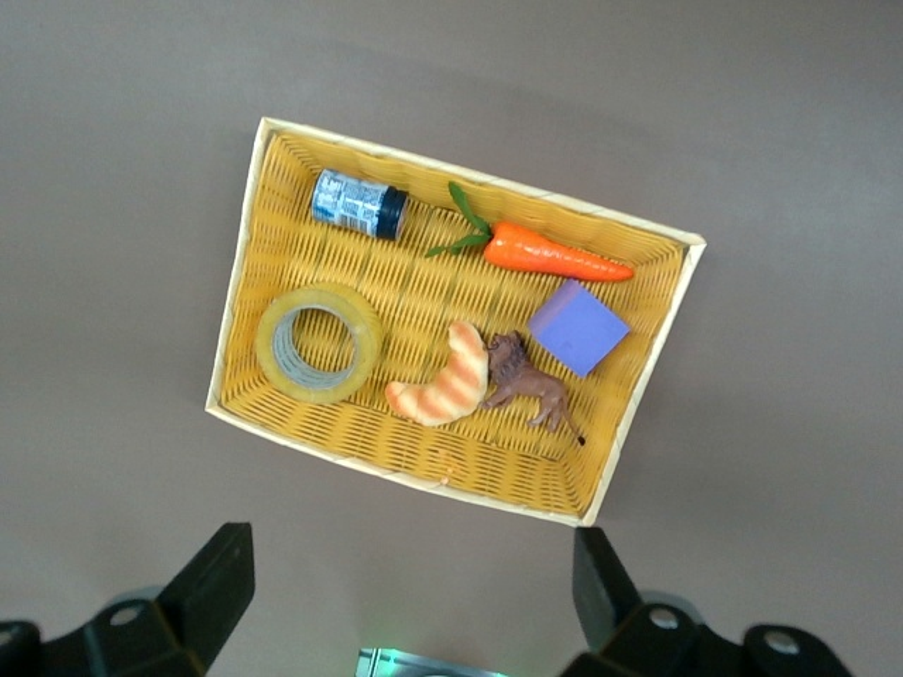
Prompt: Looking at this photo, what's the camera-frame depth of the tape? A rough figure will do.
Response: 520 mm

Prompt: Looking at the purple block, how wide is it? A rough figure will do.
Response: 73 mm

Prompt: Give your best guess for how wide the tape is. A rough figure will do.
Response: 116 mm

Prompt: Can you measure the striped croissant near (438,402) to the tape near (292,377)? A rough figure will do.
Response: 141 mm

